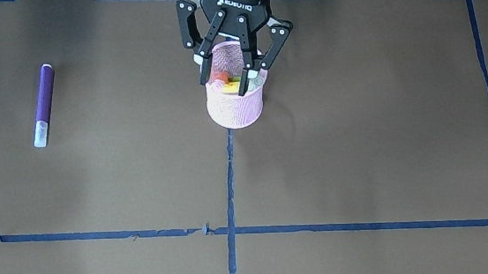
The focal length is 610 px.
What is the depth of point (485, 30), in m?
0.999
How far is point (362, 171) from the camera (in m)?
0.880
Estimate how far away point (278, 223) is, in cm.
84.3
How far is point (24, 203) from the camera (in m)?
0.838
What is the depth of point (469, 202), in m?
0.871
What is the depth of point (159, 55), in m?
0.943
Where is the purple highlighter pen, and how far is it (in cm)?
(44, 113), 88.2 cm
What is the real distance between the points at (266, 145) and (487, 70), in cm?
37.6
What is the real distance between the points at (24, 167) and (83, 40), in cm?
22.7
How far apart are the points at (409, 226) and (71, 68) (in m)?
0.554
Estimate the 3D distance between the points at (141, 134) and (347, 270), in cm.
35.3
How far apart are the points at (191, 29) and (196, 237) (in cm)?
28.2
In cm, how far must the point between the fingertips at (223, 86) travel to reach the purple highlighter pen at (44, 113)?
29.3
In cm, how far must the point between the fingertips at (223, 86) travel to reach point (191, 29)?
8.2
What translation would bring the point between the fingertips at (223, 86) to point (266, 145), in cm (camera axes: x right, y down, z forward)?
5.3, 7.2, 12.3
